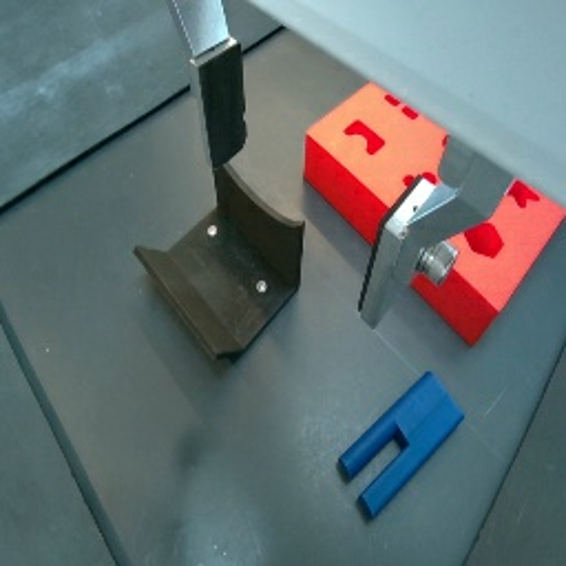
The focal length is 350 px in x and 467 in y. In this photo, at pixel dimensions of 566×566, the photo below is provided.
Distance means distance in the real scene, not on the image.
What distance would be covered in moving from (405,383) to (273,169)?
0.240 m

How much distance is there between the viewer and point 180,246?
1.188 ft

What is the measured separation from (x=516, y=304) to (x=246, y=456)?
28.6cm

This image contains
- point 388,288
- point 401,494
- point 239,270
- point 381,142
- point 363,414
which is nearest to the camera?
point 388,288

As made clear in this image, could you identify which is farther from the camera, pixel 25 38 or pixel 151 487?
pixel 25 38

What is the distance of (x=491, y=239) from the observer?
1.061 feet

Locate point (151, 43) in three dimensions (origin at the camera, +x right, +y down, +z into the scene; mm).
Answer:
(-169, -243, 461)

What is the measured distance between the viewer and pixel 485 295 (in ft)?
0.943

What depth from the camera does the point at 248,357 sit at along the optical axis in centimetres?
31.6

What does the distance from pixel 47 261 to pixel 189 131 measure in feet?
0.673

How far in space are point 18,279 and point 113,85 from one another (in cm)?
21.5

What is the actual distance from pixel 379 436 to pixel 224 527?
13.0 centimetres

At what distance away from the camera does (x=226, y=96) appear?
0.158 metres

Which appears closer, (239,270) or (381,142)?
(239,270)

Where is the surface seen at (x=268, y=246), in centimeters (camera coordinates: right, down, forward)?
(-0.8, -2.7, 34.0)

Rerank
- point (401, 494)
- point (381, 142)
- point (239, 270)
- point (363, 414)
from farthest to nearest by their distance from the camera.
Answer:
point (381, 142) > point (239, 270) > point (363, 414) > point (401, 494)

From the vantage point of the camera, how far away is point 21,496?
234 millimetres

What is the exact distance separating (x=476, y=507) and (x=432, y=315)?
0.129 metres

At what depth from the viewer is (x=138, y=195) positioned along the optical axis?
402 mm

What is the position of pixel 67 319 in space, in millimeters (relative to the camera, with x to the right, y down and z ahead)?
(-203, 27, 332)

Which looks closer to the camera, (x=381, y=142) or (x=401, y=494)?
(x=401, y=494)

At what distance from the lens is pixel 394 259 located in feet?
0.368

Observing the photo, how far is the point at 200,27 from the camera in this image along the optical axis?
143 mm
